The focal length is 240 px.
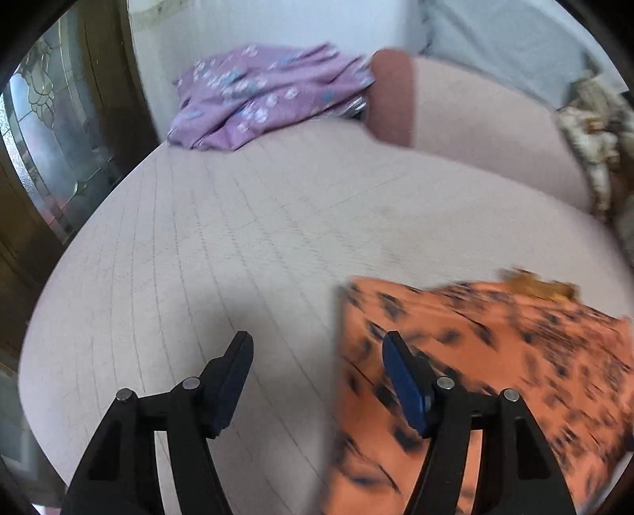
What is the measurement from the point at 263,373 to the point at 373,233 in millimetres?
186

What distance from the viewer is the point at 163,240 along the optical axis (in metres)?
0.272

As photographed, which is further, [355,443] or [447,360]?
[447,360]

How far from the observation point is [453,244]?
0.258 metres

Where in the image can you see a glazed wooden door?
(48, 151)

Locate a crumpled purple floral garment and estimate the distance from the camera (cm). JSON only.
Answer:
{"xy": [262, 95], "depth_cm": 38.5}

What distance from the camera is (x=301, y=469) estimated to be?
13.2 centimetres

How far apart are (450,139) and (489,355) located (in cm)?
46.1

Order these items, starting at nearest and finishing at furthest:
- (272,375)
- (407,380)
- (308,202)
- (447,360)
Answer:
(407,380), (447,360), (272,375), (308,202)

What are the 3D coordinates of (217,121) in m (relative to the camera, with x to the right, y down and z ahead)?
(-0.201, -0.304, 0.395)

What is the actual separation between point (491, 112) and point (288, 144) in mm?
451

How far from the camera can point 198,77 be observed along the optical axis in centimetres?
43.9

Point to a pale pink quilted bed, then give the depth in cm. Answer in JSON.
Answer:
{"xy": [246, 238], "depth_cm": 26.6}

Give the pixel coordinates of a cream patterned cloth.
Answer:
(594, 131)

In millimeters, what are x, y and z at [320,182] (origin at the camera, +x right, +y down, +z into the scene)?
(6, -126, 329)

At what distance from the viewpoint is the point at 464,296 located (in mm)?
191

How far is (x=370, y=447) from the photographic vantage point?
0.120 m

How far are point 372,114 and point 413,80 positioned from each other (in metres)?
0.128

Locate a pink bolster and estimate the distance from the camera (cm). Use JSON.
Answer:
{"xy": [468, 111], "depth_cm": 35.8}

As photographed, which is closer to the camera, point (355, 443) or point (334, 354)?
point (355, 443)

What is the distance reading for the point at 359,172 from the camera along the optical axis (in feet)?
1.147

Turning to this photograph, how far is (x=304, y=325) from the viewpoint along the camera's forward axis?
0.669 feet
